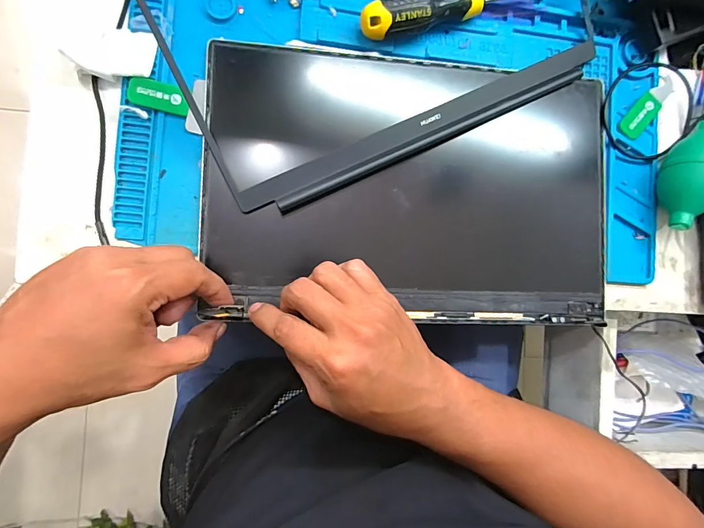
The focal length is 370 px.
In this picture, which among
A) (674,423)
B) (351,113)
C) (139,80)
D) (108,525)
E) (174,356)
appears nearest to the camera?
(174,356)

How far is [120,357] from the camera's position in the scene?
209 millimetres

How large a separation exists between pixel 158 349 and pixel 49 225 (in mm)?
157

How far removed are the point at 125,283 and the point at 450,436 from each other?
0.762ft

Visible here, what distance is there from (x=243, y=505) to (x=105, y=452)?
98.6 centimetres

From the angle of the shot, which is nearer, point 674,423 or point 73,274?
point 73,274

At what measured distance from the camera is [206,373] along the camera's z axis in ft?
1.64

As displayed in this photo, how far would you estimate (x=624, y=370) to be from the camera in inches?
16.66

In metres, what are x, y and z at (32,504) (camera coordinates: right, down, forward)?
(-0.834, 0.629, 0.964)

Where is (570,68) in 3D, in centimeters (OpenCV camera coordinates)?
(20.3, -18.1, 34.2)

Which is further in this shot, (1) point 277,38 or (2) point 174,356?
(1) point 277,38

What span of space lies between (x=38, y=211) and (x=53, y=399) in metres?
0.17

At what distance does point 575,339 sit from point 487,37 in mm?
325

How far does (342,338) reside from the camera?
9.30 inches

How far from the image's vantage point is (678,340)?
17.68 inches

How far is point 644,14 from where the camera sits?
33.8 cm

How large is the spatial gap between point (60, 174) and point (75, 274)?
14.4 cm

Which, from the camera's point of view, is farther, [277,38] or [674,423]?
[674,423]

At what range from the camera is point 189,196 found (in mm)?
301

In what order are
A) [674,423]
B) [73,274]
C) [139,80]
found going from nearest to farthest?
[73,274] < [139,80] < [674,423]

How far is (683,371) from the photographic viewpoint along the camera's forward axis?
0.40m

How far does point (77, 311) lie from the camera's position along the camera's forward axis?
0.20 metres

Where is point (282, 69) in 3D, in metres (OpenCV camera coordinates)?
(-0.138, -0.386, 0.733)
